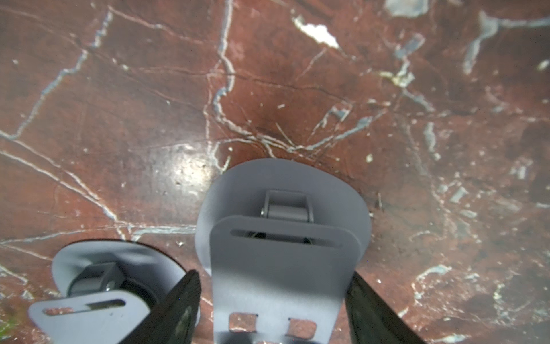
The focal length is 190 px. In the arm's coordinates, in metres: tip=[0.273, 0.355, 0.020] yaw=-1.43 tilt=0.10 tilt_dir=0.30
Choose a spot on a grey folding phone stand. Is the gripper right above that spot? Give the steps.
Grey folding phone stand: at (283, 235)
Spot straight below the gripper: (271, 279)
Gap right in the picture ≈ 0.005 m
Gap up in the picture ≈ 0.034 m
Picture right, in the arm's axes = (cos(yaw), sin(yaw)) = (cos(-1.43), sin(-1.43)) = (0.140, -0.990)
Picture up, in the arm's axes = (-sin(yaw), cos(yaw)) = (0.990, 0.140)
Move = gap right × picture right + gap up × picture up = 0.005 × (0.140, -0.990) + 0.034 × (0.990, 0.140) = (0.034, 0.000) m
Goal = tip + move = (0.273, 0.355) + (0.034, 0.000) = (0.307, 0.355) m
Length of the move = √(0.034² + 0.000²) = 0.034 m
Lined up (within 0.02 m)? 0.034 ≥ 0.02, so no
